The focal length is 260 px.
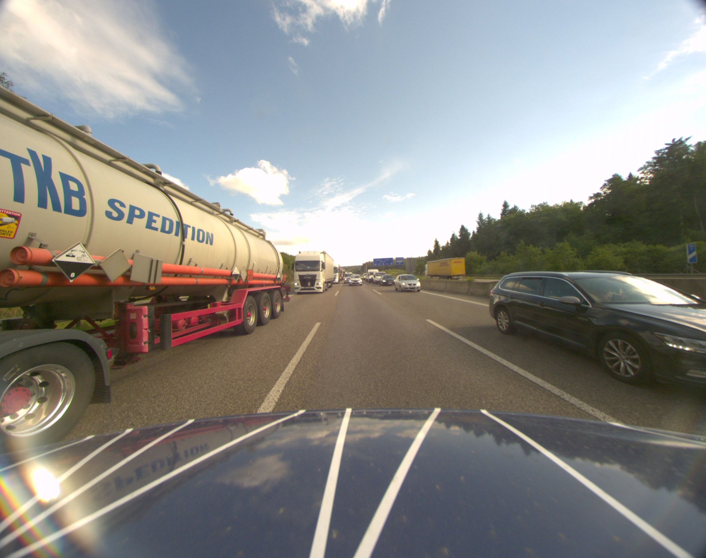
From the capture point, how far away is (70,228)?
110 inches

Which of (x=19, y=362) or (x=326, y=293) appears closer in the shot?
(x=19, y=362)

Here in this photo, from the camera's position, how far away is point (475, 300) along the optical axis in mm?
14591

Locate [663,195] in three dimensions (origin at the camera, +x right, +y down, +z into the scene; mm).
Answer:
(58228, -15684, 50051)

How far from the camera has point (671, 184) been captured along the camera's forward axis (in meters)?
51.4

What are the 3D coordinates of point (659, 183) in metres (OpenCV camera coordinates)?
(60.63, -18.87, 52.78)

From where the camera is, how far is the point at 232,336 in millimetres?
7483

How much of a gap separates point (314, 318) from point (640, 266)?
45700 mm

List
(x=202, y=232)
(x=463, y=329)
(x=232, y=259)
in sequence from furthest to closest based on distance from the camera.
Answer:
(x=463, y=329), (x=232, y=259), (x=202, y=232)

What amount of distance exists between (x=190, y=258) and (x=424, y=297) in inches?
590

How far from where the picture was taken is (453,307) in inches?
485

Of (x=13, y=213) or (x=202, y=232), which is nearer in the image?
(x=13, y=213)

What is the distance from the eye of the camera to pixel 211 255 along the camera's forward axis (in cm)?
563

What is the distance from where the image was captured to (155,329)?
148 inches

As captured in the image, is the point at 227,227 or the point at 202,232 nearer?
the point at 202,232

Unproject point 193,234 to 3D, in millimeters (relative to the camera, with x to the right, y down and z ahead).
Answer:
(-3117, -858, 5050)

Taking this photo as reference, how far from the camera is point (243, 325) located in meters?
6.73

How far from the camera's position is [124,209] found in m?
3.56

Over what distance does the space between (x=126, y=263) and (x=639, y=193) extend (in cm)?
9136

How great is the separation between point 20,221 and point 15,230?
3.7 inches

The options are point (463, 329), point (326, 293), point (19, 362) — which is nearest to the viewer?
point (19, 362)

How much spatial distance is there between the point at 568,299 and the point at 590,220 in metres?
92.9

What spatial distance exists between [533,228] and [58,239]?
93.6 m
